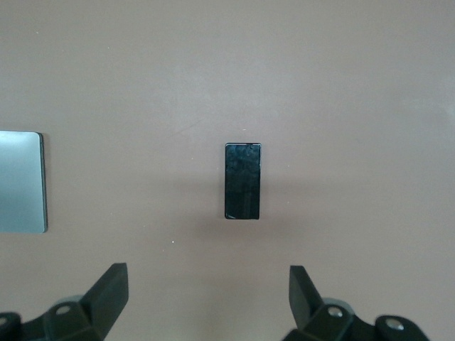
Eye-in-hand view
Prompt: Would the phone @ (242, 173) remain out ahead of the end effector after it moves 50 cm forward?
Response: No

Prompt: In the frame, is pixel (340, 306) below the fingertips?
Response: Yes.

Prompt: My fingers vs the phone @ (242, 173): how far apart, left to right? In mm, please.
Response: Should be 42 mm right.

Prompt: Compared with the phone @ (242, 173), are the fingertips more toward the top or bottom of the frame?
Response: The fingertips are nearer the bottom of the frame than the phone @ (242, 173).

